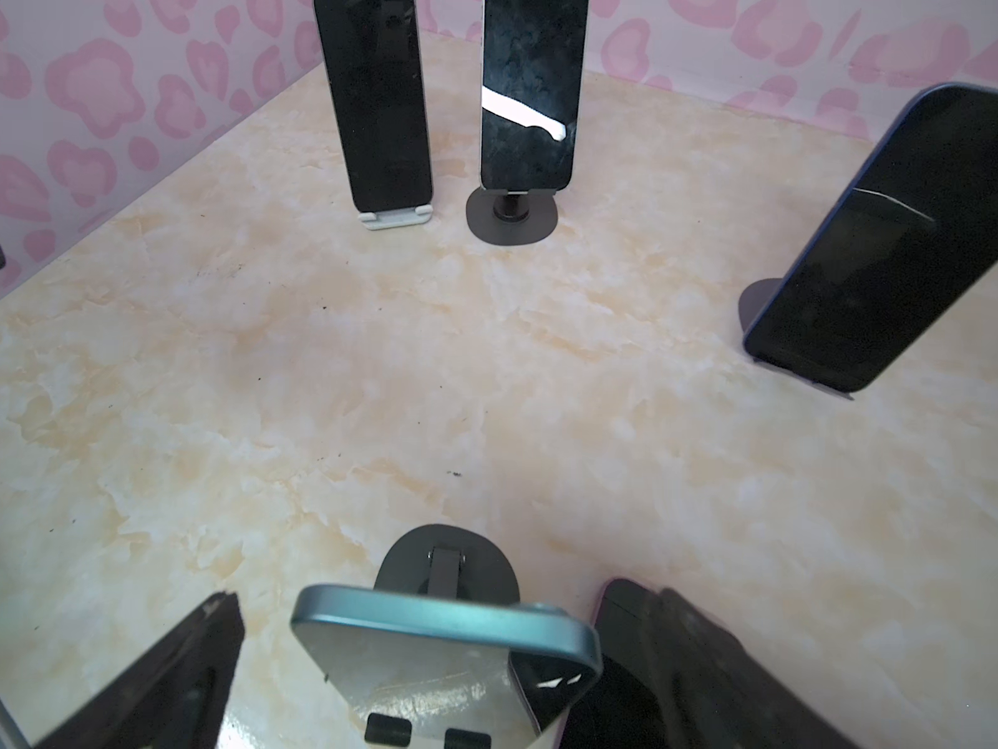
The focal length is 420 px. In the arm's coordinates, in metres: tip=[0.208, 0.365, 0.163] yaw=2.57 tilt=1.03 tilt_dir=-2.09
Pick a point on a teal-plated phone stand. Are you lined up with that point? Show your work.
Teal-plated phone stand: at (446, 654)
Where the gripper would land if lowered straight down: (433, 615)
Error right in the image ≈ 0.003 m
Error up in the image ≈ -0.006 m
Image right, in the arm's axes = (cos(yaw), sin(yaw)) = (cos(2.57), sin(2.57)) = (-0.841, 0.541)
Image up, in the arm's axes = (-sin(yaw), cos(yaw)) = (-0.541, -0.841)
Move = error right × image right + error up × image up = 0.003 × (-0.841, 0.541) + (-0.006) × (-0.541, -0.841) = (0.001, 0.007) m
Target = tip + move = (0.208, 0.365) + (0.001, 0.007) = (0.209, 0.372) m
Length of the move = √(0.001² + 0.007²) = 0.007 m
Lined up (within 0.02 m)? 0.007 < 0.02, so yes
